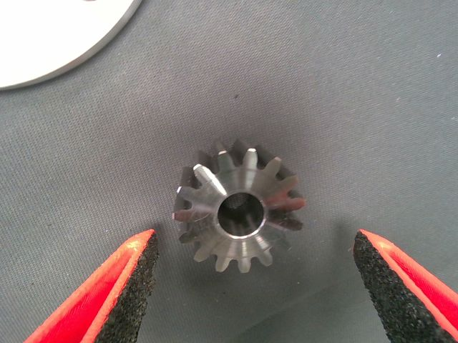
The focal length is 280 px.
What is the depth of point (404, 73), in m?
0.11
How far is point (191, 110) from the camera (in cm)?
10.0
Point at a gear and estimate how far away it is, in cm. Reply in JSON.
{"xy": [234, 206], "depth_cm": 10.6}
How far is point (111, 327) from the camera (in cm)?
6.3
